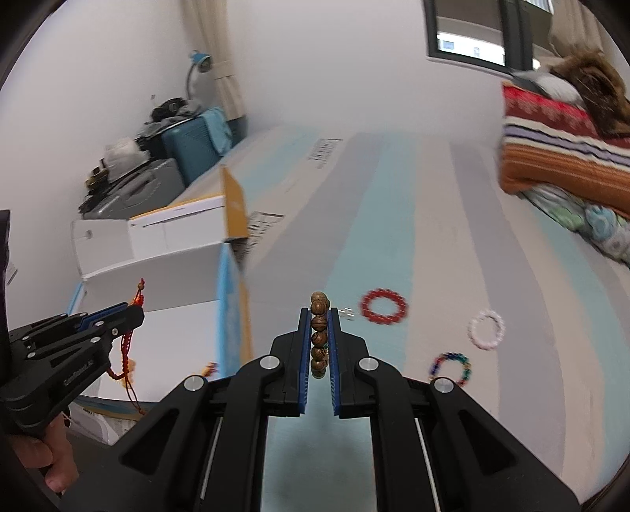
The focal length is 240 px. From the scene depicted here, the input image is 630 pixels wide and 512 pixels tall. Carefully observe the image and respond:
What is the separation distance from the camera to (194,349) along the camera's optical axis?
0.332m

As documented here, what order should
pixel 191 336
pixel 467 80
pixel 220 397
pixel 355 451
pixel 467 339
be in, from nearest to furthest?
1. pixel 220 397
2. pixel 355 451
3. pixel 467 339
4. pixel 191 336
5. pixel 467 80

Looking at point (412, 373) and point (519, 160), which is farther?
point (519, 160)

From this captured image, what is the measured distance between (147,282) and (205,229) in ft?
0.754

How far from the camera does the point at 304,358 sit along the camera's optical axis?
0.082 m

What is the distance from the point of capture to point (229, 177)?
39.0 centimetres

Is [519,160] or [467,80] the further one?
[467,80]

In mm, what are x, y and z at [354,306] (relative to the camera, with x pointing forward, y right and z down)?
(384, 53, 79)

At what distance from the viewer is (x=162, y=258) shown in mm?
328

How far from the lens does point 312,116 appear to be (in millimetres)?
1075

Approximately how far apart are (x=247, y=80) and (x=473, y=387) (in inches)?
57.72

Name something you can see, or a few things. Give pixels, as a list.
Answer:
- wooden bead bracelet (319, 335)

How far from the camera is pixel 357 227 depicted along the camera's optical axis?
54.9 cm

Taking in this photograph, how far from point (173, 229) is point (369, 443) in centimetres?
60.5

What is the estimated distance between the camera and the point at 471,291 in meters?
0.377

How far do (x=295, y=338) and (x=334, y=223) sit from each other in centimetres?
49.0

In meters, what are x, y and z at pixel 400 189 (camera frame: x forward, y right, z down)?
(0.678, 0.236, -0.203)

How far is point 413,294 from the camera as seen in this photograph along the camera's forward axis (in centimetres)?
39.0
